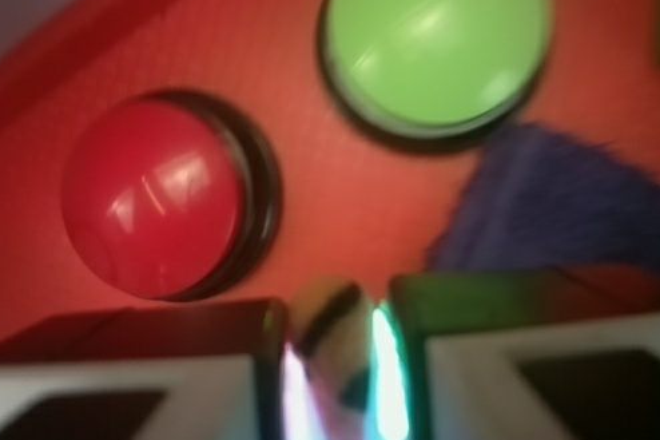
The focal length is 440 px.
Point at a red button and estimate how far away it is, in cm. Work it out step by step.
Position in the image: (154, 194)
Edge pixels: (86, 133), (217, 265)
Size in pixels = sqrt((217 - 86)^2 + (265 - 133)^2) = 186 px
Real size ≈ 6.7 cm
Depth = focal length * real size / size in pixels = 440 * 6.7 / 186 = 15.8 cm
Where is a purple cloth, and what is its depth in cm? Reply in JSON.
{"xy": [548, 201], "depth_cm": 15.1}
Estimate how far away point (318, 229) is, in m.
0.178
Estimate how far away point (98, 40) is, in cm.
18.4
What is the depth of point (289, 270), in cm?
18.0
